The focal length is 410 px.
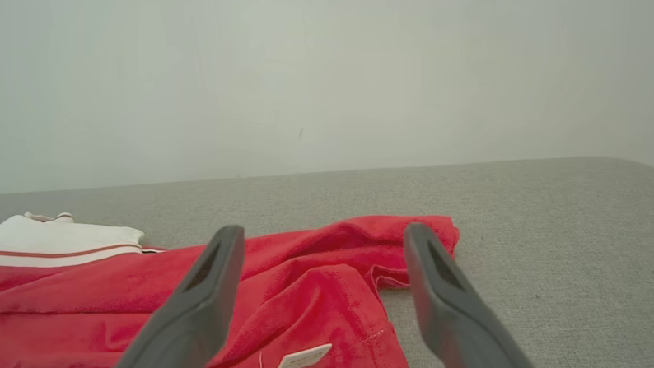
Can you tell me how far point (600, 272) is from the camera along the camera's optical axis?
0.946 feet

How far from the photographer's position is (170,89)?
0.63 metres

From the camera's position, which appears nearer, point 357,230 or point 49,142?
point 357,230

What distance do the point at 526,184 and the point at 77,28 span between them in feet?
2.12

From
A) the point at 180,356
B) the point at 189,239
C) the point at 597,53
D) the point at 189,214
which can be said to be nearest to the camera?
the point at 180,356

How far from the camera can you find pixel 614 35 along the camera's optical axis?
1.724 ft

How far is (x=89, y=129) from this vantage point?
66.9cm

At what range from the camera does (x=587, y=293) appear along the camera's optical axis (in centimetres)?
27.2

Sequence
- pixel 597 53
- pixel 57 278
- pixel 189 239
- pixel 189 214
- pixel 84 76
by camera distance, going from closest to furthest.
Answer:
pixel 57 278
pixel 189 239
pixel 189 214
pixel 597 53
pixel 84 76

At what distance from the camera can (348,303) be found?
9.67 inches

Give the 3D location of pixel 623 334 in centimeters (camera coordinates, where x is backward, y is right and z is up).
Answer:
(-24.1, 18.5, -9.4)

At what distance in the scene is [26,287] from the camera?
0.29 m

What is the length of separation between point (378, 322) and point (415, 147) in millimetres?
432

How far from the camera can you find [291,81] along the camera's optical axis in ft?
1.98

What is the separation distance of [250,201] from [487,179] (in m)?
0.25

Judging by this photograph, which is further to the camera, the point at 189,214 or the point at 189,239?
the point at 189,214

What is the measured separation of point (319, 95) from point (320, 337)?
436 millimetres

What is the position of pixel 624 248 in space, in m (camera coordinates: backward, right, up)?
(-0.310, 0.237, -0.051)

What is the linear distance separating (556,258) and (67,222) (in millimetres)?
417

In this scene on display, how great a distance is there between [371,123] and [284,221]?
0.939 ft

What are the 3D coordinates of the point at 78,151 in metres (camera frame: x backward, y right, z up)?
(-0.688, -0.418, 0.053)

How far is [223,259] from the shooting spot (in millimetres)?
94

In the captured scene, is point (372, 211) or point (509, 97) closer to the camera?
point (372, 211)
